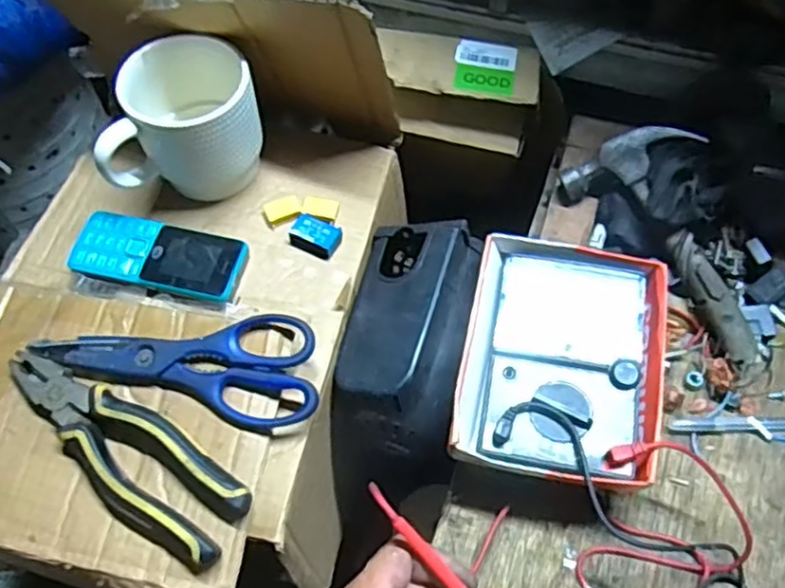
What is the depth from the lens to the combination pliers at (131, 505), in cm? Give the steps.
Edges: (12, 359), (233, 523)
Actual size across the view ≈ 17.9 cm
Apparent size = √((233 − 12)² + (523 − 359)²) = 275 px
Focal length ≈ 690 px
Depth = focal length × actual size ÷ apparent size = 690 × 17.9 ÷ 275 = 44.9 cm
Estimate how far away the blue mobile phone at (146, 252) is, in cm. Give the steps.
Edges: (77, 239), (242, 275)
Actual size across the view ≈ 12.8 cm
Apparent size = √((242 − 77)² + (275 − 239)²) = 169 px
Depth = focal length × actual size ÷ apparent size = 690 × 12.8 ÷ 169 = 52.3 cm
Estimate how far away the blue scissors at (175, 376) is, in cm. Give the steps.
Edges: (37, 355), (304, 322)
Actual size across the view ≈ 18.4 cm
Apparent size = √((304 − 37)² + (355 − 322)²) = 269 px
Depth = focal length × actual size ÷ apparent size = 690 × 18.4 ÷ 269 = 47.2 cm
